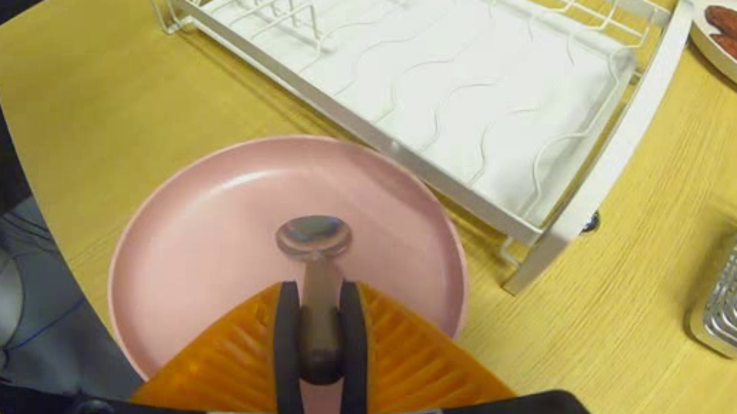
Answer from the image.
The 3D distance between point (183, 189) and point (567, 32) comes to 34 centimetres.
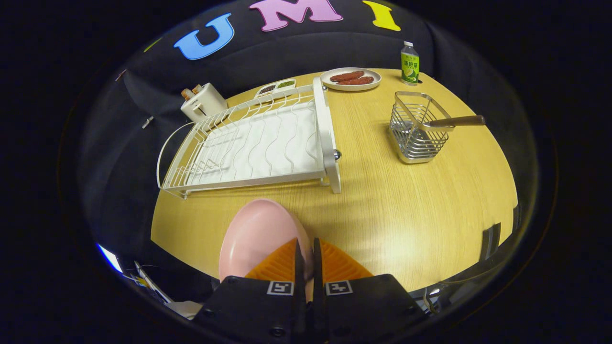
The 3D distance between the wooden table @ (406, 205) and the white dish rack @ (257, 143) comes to 32 centimetres.
